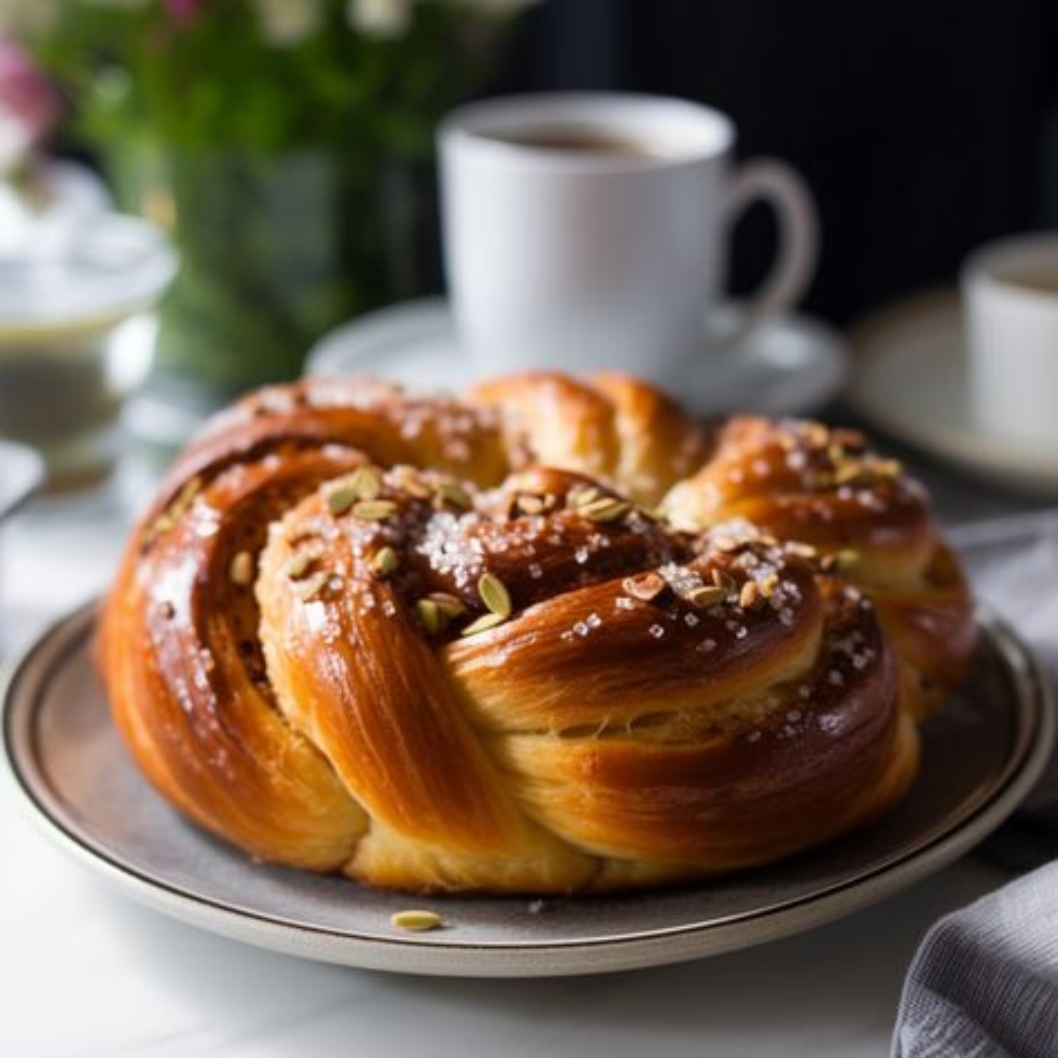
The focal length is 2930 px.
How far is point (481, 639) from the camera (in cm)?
59.5
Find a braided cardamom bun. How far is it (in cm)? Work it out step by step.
Pixel: (501, 643)
Edge pixels: (106, 603), (949, 670)
Size in the image = √((949 - 106)² + (670 - 603)²) = 846 px
Actual size ≈ 17.4 cm
Distance from the camera = focal length · actual size / size in the image = 2930 · 17.4 / 846 = 60.3 cm
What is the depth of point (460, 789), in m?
0.590
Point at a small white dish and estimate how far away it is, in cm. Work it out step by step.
Pixel: (708, 387)
Edge pixels: (315, 347), (842, 373)
Size in the image = √((842 - 315)² + (373 - 347)²) = 528 px
Actual size ≈ 15.5 cm
Distance from the camera = focal length · actual size / size in the image = 2930 · 15.5 / 528 = 86.0 cm
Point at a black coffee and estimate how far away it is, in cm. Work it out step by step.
Pixel: (579, 141)
Edge pixels: (492, 135), (661, 152)
Size in the image = √((661 - 492)² + (152 - 135)²) = 170 px
Actual size ≈ 5.0 cm
Distance from the camera = focal length · actual size / size in the image = 2930 · 5.0 / 170 = 86.2 cm
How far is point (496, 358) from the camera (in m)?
0.844
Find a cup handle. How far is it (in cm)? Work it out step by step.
Pixel: (791, 239)
Edge pixels: (771, 318), (780, 161)
Size in the image = √((780 - 771)² + (318 - 161)²) = 157 px
Actual size ≈ 4.6 cm
Distance from the camera = focal length · actual size / size in the image = 2930 · 4.6 / 157 = 85.8 cm
